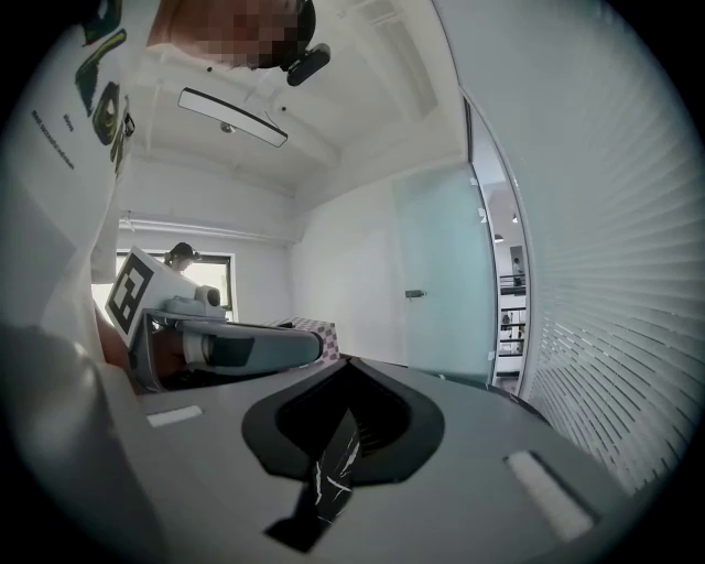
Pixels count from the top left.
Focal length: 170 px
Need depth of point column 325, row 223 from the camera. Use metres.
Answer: Somewhere near 2.614 metres.
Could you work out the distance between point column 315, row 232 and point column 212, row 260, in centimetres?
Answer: Around 191.1 centimetres, point to point.
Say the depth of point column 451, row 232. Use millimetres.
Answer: It's roughly 1565 millimetres from the lens.
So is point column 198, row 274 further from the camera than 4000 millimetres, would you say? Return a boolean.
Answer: false
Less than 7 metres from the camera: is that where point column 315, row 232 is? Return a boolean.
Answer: true
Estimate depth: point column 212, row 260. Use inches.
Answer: Around 93.6 inches.
